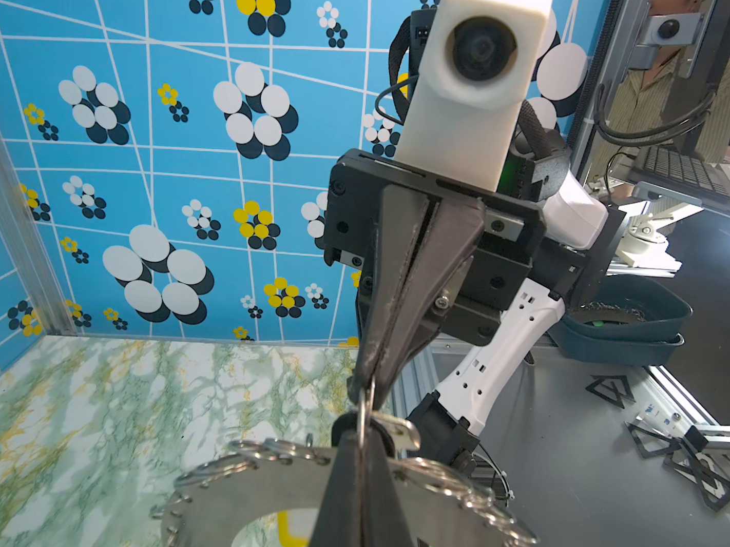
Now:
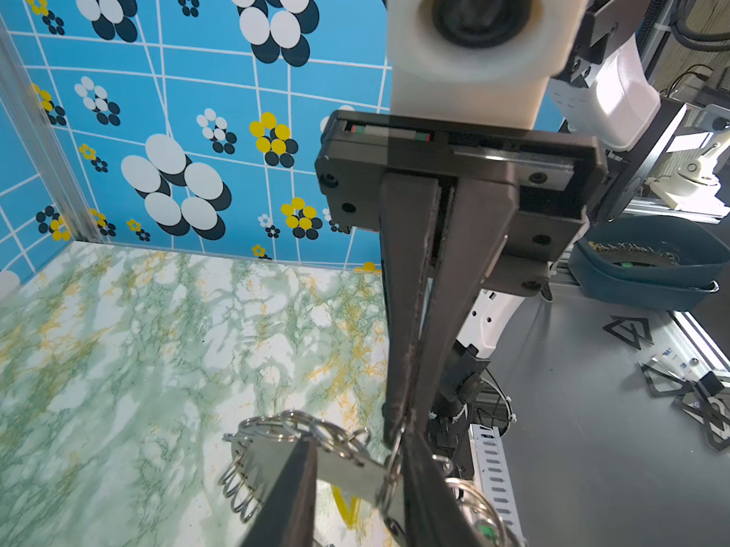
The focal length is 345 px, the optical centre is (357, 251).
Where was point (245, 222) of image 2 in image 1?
[227, 304]
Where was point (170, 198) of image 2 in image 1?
[151, 285]
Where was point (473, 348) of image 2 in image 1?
[464, 420]
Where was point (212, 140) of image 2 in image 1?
[197, 228]
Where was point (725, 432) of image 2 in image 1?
[719, 490]
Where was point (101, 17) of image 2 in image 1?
[96, 124]
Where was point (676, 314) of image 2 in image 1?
[651, 369]
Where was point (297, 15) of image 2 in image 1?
[278, 119]
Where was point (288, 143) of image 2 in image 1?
[270, 227]
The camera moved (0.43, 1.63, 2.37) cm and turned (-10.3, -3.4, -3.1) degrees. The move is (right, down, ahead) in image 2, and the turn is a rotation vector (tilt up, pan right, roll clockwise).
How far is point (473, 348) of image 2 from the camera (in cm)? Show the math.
Match in image 1: (464, 420)
Lens distortion: small, but non-square pixels can throw off triangulation
Depth: about 41.4 cm
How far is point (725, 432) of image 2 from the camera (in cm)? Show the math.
Match in image 1: (719, 490)
Lens distortion: small, but non-square pixels can throw off triangulation
Depth: about 51.7 cm
